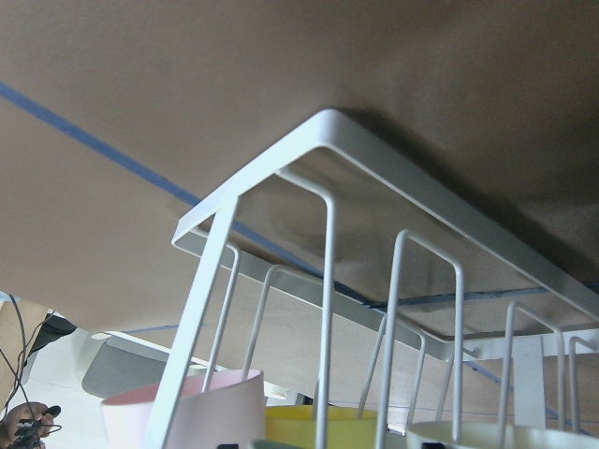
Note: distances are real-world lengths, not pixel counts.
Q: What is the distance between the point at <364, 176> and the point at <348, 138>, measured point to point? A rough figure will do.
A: 0.03m
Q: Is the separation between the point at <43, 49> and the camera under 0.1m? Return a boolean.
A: false
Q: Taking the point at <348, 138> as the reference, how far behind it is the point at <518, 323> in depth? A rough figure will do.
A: 0.14m
